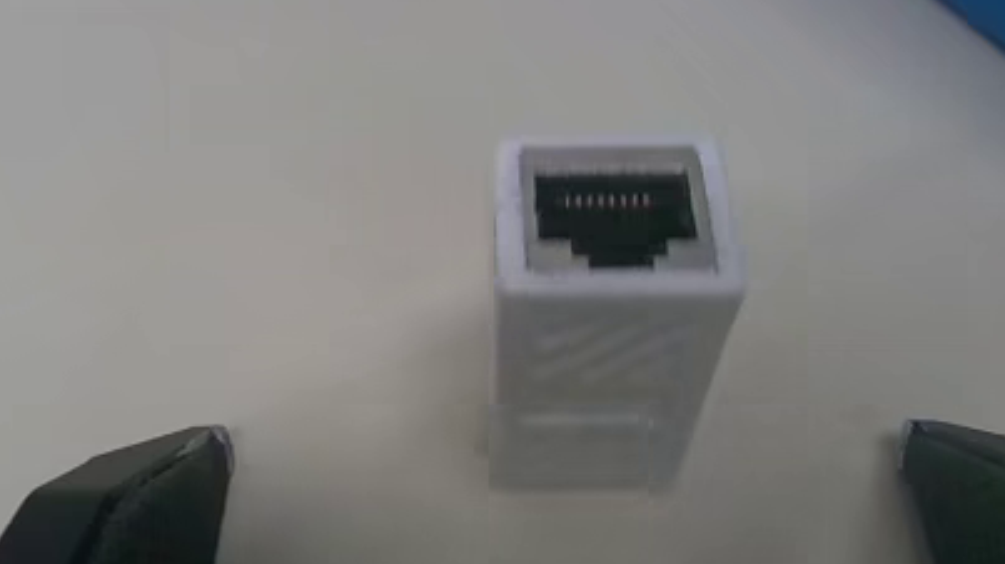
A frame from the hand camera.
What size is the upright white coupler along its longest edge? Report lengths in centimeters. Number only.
3.5

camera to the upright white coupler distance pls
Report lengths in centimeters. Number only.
8.1

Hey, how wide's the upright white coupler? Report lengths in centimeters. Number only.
2.0

